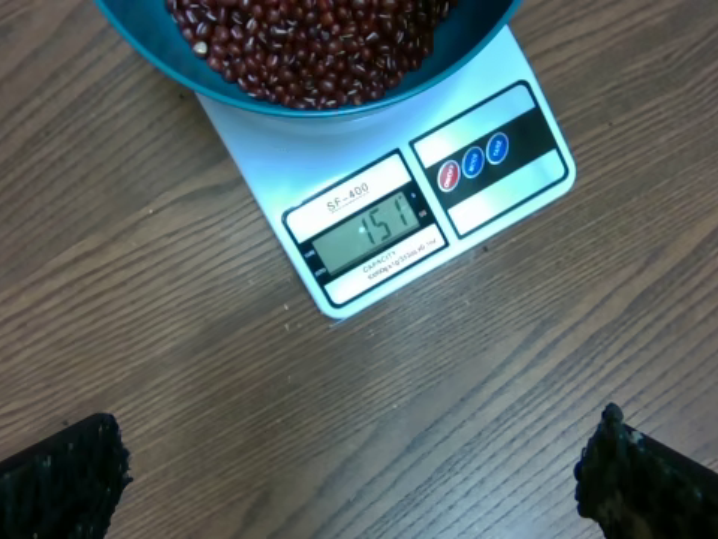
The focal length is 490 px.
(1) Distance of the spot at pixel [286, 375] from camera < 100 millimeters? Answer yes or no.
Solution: no
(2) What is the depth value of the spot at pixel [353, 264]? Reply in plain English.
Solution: The camera is separated from the spot at pixel [353, 264] by 244 millimeters.
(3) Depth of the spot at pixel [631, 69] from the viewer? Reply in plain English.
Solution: From where the picture was taken, the spot at pixel [631, 69] is about 265 millimeters away.
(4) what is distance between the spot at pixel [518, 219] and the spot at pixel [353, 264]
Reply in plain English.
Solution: Between the spot at pixel [518, 219] and the spot at pixel [353, 264], the distance is 88 millimeters.
